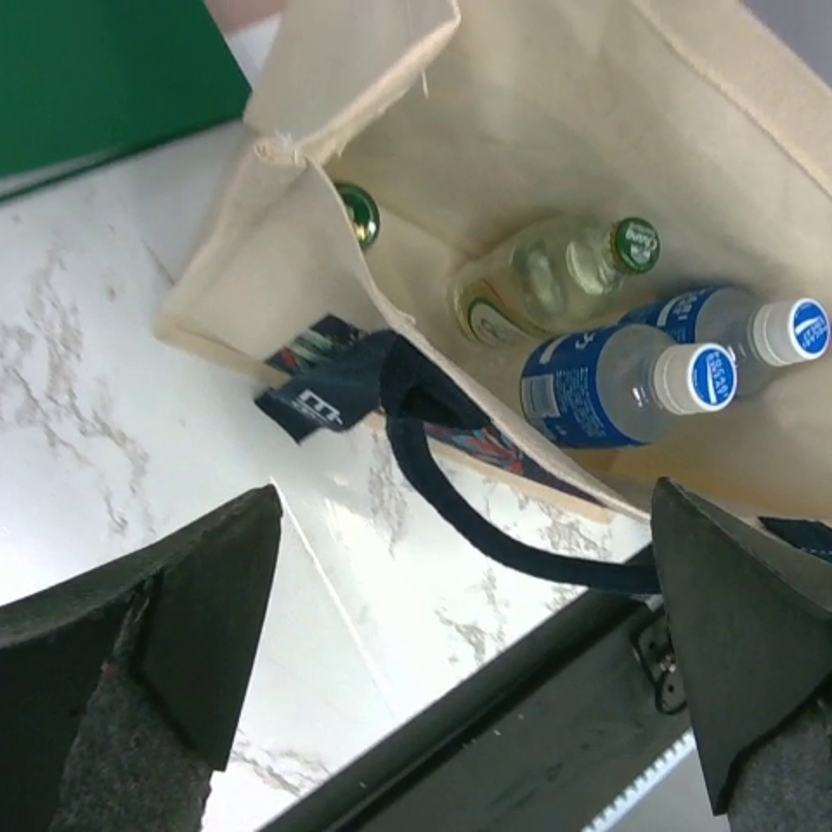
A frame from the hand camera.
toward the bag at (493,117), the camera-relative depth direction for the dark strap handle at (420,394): farther
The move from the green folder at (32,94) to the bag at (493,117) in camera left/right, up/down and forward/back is 0.226 m to the right, 0.010 m down and 0.004 m forward.
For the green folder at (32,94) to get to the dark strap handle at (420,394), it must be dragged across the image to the right.
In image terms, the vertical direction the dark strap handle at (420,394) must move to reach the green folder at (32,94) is up.
